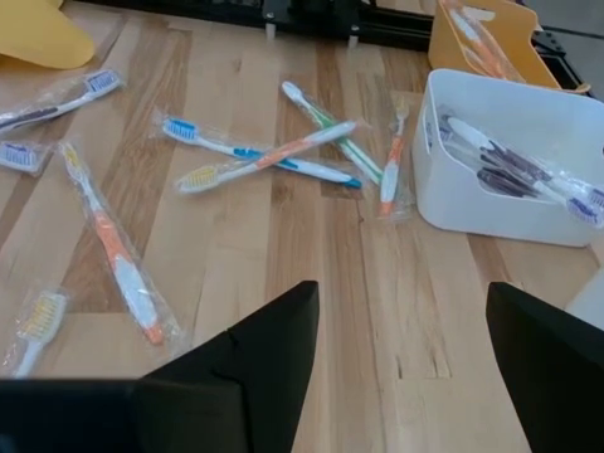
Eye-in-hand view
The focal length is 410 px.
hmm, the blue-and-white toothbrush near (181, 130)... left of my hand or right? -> left
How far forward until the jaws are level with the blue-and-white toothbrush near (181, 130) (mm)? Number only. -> 287
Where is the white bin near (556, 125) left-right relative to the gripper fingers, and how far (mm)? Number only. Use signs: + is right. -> +191
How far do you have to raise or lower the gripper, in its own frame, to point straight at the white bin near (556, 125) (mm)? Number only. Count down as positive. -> -7
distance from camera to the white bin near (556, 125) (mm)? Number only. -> 427
